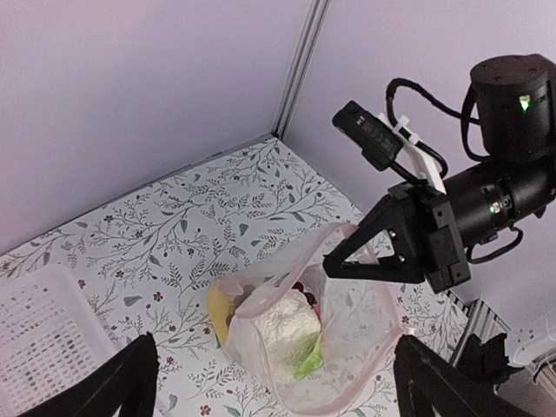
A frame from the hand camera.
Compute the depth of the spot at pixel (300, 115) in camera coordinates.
about 31.1 inches
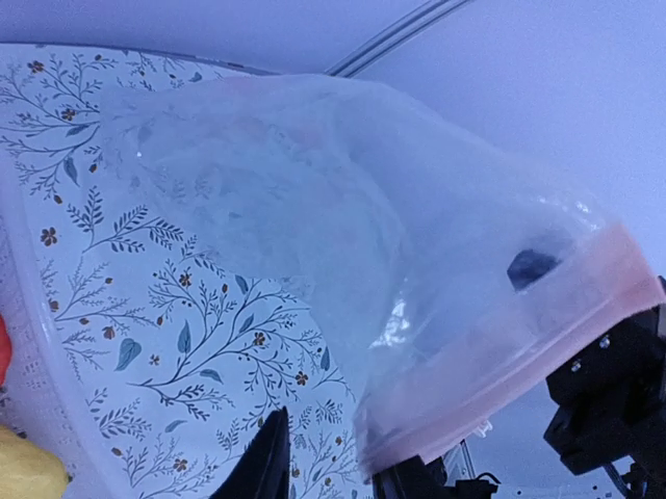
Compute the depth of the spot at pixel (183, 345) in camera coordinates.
about 12.3 inches
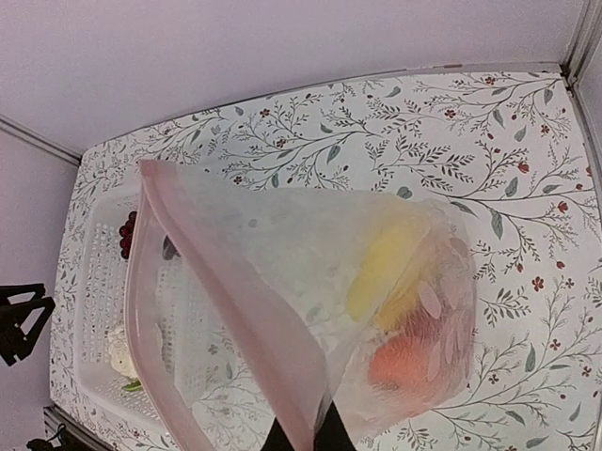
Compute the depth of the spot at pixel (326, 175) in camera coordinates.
about 17.6 inches
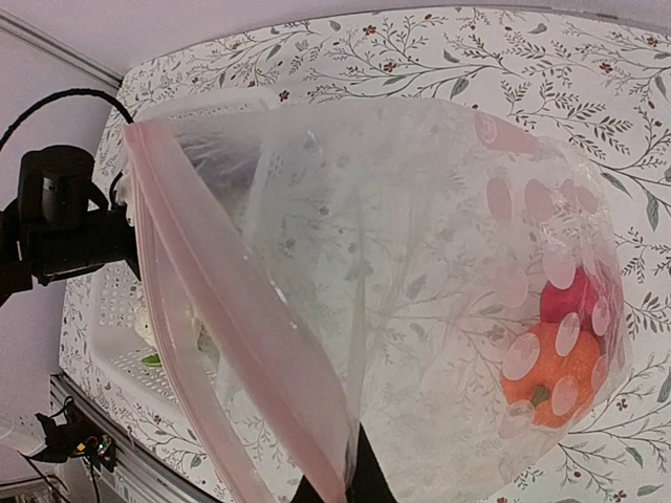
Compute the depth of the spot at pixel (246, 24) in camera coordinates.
about 19.7 inches
